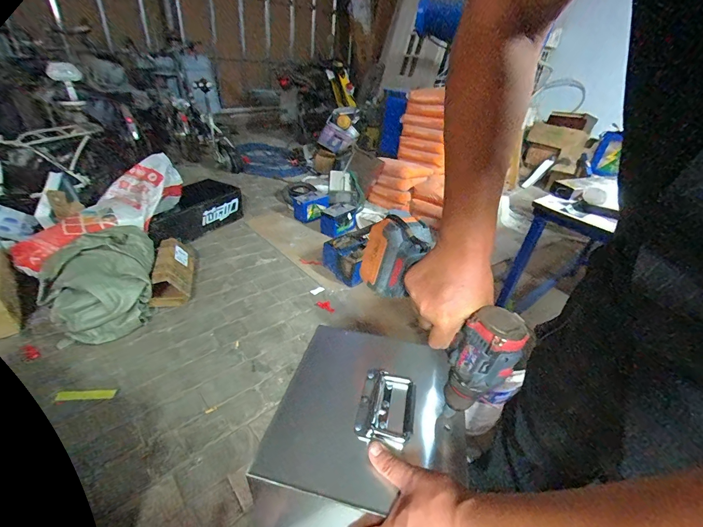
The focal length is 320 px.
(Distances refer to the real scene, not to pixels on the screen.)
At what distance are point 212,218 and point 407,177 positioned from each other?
1453mm

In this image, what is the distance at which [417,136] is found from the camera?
2.608 m

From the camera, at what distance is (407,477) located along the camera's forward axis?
344 millimetres

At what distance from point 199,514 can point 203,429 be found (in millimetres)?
247

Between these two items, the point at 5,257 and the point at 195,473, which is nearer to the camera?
the point at 195,473

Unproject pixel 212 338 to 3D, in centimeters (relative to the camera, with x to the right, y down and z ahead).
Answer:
(-59.6, 32.4, 138.6)

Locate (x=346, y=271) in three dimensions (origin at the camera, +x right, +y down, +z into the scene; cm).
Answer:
(-2.7, 4.1, 180.8)

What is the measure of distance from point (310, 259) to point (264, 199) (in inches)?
41.86

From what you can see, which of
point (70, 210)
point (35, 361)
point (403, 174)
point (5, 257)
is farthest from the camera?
point (403, 174)

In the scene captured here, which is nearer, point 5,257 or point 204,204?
point 5,257

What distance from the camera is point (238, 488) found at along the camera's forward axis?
92.1 cm

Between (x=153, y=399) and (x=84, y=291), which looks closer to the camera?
(x=153, y=399)

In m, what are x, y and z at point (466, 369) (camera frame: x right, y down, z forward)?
(0.130, 0.120, 0.366)

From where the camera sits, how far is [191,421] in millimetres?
1079

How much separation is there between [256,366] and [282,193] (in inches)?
74.87

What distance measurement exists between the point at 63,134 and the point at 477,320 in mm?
2796

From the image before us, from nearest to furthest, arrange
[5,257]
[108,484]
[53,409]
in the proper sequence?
1. [108,484]
2. [53,409]
3. [5,257]

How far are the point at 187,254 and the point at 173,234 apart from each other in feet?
0.741

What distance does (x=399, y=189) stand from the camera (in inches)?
100.67

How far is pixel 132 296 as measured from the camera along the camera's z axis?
1.373 metres

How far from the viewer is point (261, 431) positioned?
1068mm

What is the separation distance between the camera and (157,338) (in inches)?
54.24

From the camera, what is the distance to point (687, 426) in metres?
0.282
